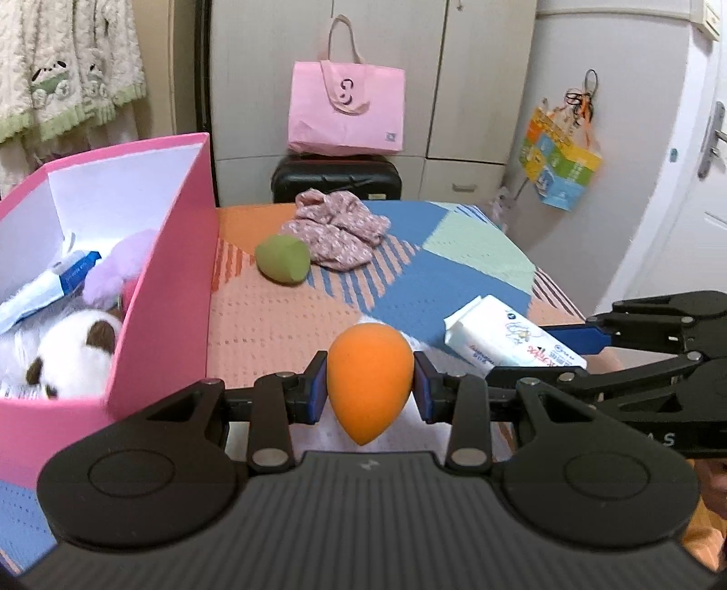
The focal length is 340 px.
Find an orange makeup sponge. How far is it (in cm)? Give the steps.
Position in the image: (369, 371)
Edge pixels: (327, 381), (411, 387)
Size in the image = sqrt((411 - 327)^2 + (387 - 381)^2) = 84 px
Physical size: about 3.3 cm
Depth = focal length * physical size / size in the image = 340 * 3.3 / 84 = 13.4 cm
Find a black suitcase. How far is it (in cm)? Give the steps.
Position in the image: (369, 177)
Edge pixels: (271, 179), (399, 176)
Size in the image = sqrt((399 - 271)^2 + (179 - 176)^2) = 128 px
Physical size: about 35.0 cm
Depth = focal length * physical size / size in the image = 340 * 35.0 / 128 = 93.0 cm
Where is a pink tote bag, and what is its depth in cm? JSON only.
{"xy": [346, 109], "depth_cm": 84.0}
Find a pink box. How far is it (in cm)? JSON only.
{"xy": [104, 195], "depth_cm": 26.9}
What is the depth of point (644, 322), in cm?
14.2
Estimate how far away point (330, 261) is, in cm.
30.2
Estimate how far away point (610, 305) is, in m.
0.767
